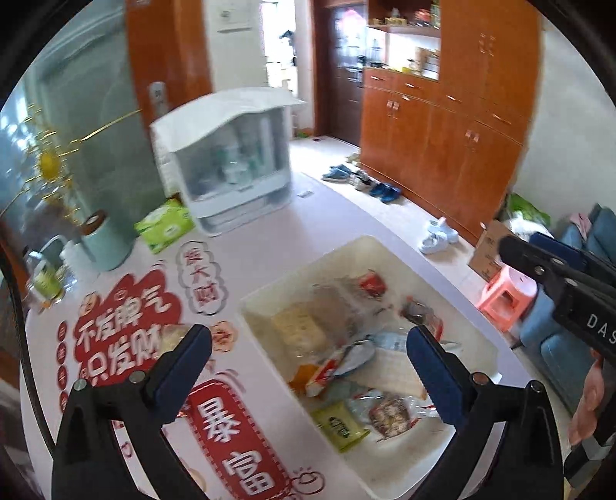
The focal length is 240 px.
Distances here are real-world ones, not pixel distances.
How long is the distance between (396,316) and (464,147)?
55.93 inches

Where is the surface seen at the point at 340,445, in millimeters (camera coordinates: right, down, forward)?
(42, 223, 221)

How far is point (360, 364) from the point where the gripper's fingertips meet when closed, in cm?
15.3

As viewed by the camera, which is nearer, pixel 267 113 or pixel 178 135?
pixel 178 135

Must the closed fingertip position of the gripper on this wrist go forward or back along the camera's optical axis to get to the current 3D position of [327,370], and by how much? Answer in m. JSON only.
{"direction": "forward", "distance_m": 0.102}

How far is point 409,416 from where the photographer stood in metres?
0.21

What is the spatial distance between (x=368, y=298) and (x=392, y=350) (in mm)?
83

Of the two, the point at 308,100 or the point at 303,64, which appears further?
the point at 308,100

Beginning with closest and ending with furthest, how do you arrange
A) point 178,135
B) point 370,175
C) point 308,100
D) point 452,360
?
point 452,360, point 178,135, point 370,175, point 308,100

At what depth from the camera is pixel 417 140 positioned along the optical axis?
1409 mm

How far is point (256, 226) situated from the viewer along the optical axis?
520 mm

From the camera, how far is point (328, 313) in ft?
1.03

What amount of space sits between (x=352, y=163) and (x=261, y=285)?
2.10 m

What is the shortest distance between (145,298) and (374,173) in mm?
2006

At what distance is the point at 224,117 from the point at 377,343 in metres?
0.43

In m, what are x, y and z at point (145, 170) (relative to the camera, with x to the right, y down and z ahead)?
(-0.409, -0.230, 0.470)

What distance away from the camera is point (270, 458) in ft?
0.73

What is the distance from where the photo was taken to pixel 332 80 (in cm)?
224.1

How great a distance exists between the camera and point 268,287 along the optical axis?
12.02 inches

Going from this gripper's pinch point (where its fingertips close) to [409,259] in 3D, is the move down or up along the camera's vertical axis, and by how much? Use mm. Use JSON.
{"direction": "up", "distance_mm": 39}

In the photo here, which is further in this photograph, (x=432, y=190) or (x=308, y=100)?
(x=308, y=100)

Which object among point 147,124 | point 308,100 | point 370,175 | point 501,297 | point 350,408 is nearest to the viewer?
point 350,408

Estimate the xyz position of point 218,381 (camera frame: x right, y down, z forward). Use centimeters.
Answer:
(-12.7, 17.4, 29.5)

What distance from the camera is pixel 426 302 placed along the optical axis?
310 mm

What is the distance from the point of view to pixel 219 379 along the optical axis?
0.30m

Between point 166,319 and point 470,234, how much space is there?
5.813 feet

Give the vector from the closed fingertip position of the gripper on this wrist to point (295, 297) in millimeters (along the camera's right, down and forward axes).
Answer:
(-16, 19, 219)
